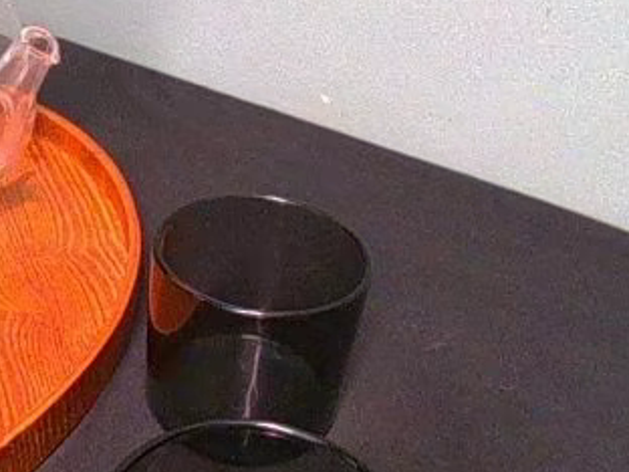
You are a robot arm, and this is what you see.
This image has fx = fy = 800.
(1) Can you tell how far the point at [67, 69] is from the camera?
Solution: 499 mm
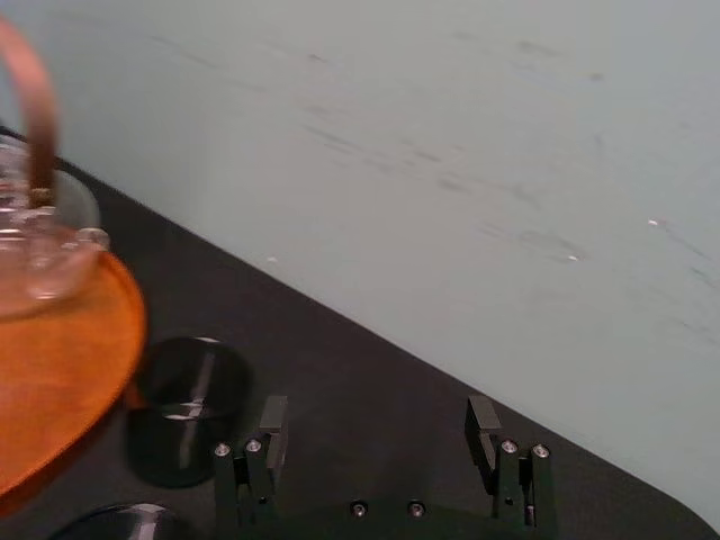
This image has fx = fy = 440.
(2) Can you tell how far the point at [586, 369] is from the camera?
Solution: 416 mm
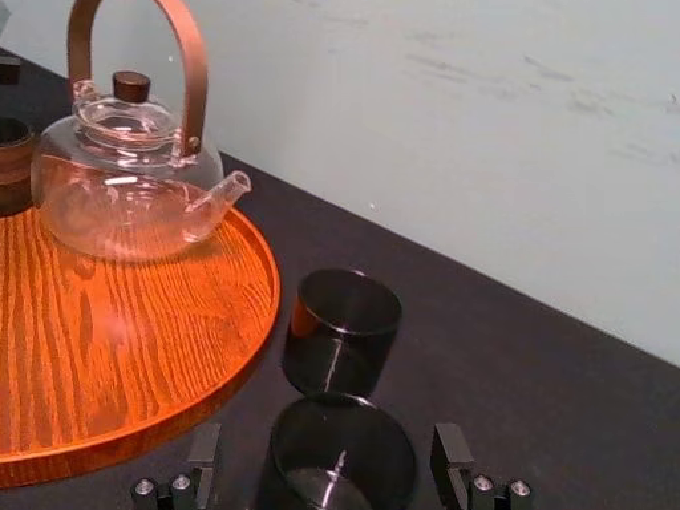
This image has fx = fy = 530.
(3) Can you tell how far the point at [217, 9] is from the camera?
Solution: 568 mm
